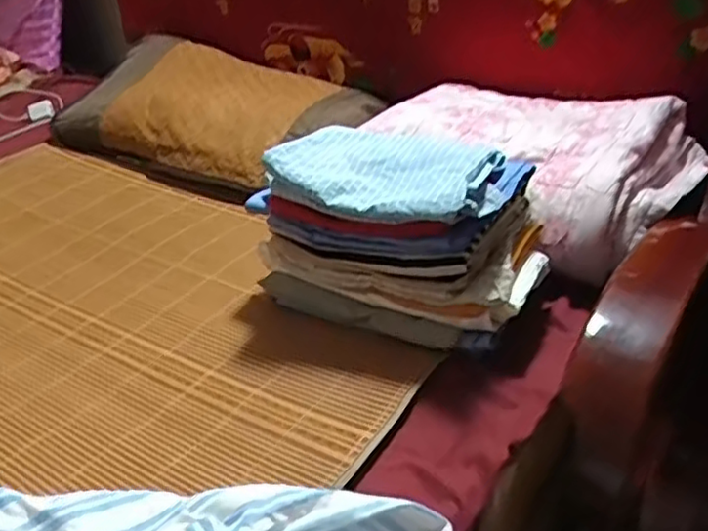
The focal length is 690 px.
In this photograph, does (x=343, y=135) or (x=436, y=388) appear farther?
(x=343, y=135)

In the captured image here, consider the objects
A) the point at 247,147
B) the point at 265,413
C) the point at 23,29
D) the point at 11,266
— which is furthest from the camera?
the point at 23,29

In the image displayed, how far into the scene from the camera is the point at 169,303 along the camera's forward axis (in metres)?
0.859

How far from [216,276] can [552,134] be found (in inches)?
19.77

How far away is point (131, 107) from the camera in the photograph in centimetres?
121.7

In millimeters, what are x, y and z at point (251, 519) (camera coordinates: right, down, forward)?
(-79, 195, 526)

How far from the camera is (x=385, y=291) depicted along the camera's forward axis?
29.42 inches

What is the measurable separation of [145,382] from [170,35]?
0.983 metres

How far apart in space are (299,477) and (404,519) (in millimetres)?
106

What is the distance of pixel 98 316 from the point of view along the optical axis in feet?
2.804

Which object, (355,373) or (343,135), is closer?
(355,373)

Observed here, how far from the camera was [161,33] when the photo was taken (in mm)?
1490

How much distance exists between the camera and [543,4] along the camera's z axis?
3.393 feet

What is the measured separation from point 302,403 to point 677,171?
64.1 centimetres

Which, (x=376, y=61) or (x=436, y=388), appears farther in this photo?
(x=376, y=61)

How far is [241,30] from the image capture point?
1.382 metres

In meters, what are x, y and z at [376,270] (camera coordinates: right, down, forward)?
(0.024, 0.006, 0.741)

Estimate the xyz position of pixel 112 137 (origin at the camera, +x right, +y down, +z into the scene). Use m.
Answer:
(-0.430, -0.229, 1.223)

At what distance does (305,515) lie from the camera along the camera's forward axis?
53.7 centimetres

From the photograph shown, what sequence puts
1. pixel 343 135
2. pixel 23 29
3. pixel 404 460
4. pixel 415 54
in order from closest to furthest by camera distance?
pixel 404 460
pixel 343 135
pixel 415 54
pixel 23 29

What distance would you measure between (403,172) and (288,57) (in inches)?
27.43

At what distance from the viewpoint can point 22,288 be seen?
92.8 centimetres

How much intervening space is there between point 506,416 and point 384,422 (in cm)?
12.0
